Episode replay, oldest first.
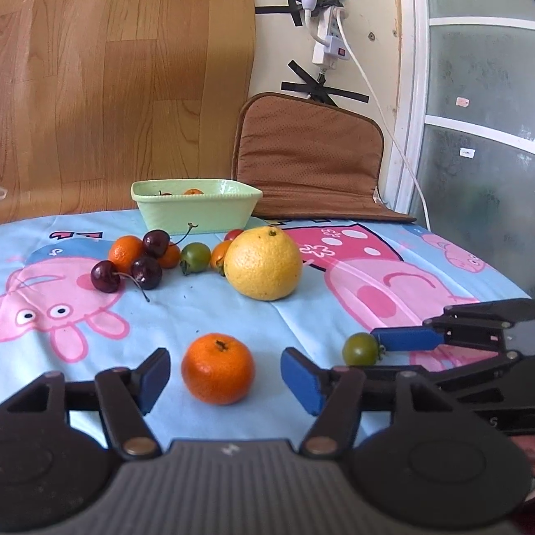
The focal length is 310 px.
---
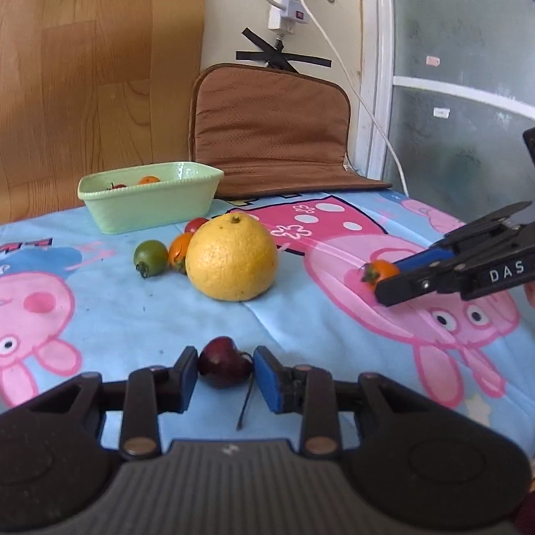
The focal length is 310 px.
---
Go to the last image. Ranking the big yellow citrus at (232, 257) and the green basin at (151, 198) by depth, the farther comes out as the green basin.
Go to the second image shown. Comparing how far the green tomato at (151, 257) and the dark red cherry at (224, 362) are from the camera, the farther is the green tomato.
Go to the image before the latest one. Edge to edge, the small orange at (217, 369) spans 0.041 metres.
